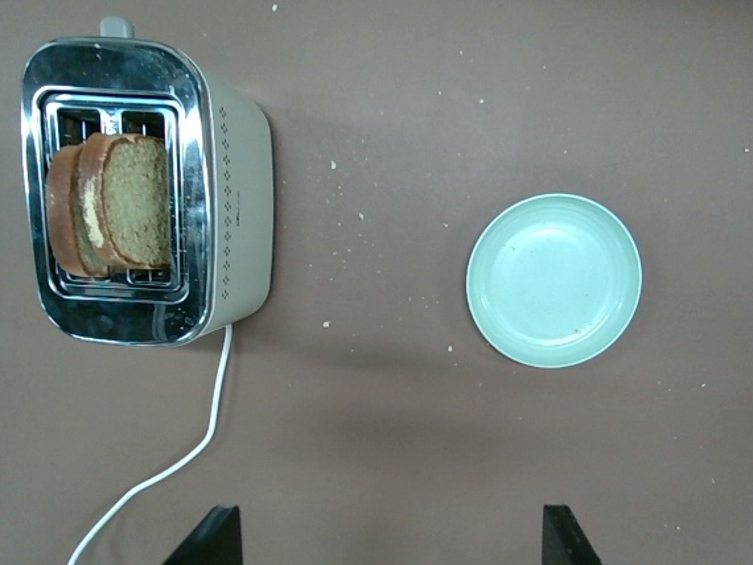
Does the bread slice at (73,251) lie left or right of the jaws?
Left, that's it.
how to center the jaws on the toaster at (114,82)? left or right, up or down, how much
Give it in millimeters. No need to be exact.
Move the gripper 234 millimeters left and 229 millimeters up.
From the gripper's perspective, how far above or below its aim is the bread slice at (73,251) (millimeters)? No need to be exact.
Around 96 millimeters up, I think.
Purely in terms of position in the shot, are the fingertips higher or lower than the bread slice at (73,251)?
In the shot, the fingertips appear lower than the bread slice at (73,251).
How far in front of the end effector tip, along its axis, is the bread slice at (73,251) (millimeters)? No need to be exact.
That'd be 228 millimeters.
